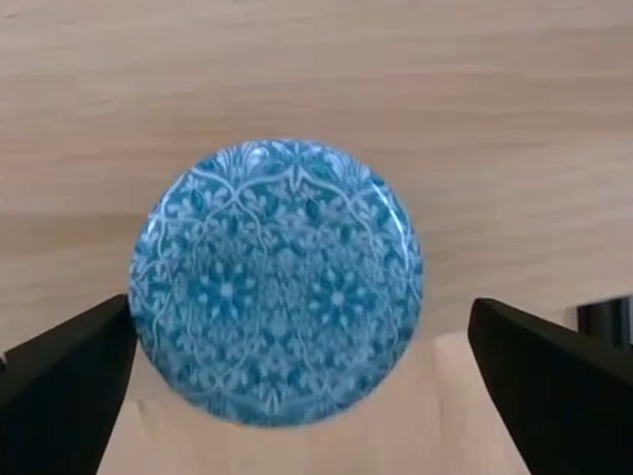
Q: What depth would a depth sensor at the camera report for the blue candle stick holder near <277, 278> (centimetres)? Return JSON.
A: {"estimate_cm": 9.6}
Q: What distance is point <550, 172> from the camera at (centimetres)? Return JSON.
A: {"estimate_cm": 15.2}
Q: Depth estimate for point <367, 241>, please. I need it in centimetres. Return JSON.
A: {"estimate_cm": 9.9}
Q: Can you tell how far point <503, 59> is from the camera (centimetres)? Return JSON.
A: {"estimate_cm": 14.3}
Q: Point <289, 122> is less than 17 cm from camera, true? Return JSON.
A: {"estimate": true}
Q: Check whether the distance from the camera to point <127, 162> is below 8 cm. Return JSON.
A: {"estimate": false}
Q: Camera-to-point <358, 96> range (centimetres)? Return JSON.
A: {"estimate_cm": 13.6}
